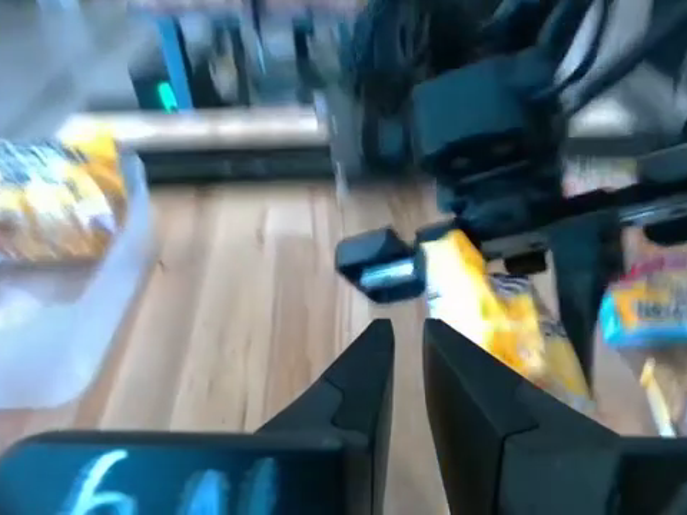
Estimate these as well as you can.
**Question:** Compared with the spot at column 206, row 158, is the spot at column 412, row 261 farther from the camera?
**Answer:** No

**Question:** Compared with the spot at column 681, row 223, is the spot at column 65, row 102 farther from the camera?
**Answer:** Yes

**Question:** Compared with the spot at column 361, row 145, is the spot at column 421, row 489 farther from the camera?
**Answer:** No

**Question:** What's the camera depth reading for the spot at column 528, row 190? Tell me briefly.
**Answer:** 214 millimetres.

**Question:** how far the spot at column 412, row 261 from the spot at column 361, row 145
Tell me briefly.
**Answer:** Just about 308 millimetres.

